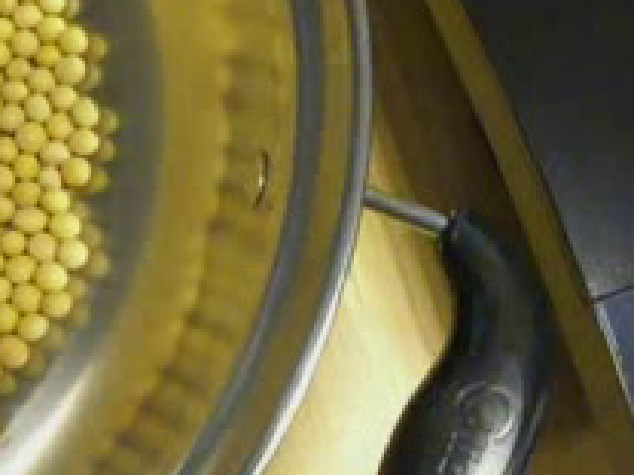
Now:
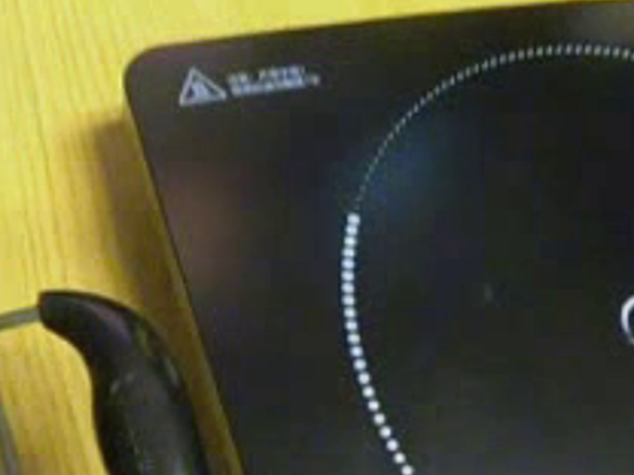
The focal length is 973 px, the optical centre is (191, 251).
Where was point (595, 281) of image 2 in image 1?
out of view
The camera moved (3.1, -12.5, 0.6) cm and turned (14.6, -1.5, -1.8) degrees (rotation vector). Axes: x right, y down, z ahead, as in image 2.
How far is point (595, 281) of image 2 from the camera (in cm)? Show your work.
Match in image 1: out of view, so can't triangulate
Estimated depth: about 24.4 cm
